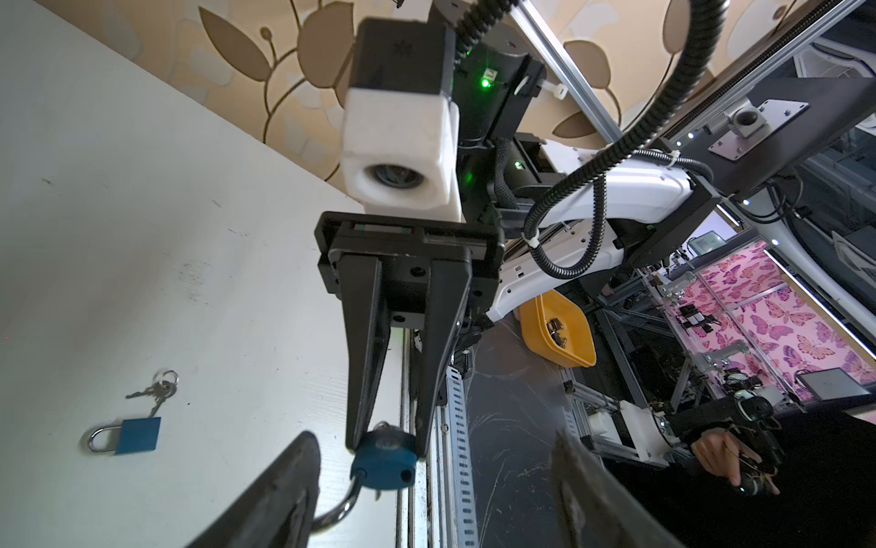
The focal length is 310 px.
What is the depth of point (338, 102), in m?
0.564
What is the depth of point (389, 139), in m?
0.086
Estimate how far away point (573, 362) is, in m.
0.781
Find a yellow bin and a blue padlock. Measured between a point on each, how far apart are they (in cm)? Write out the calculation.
Yellow bin: pixel (555, 318), depth: about 88.5 cm
Blue padlock: pixel (384, 457), depth: about 11.7 cm
Offset in the image plane: about 36.4 cm
Depth offset = 88.5 - 11.7 = 76.8 cm
Distance = sqrt(offset in the image plane^2 + depth offset^2) = sqrt(36.4^2 + 76.8^2) = 85.0 cm
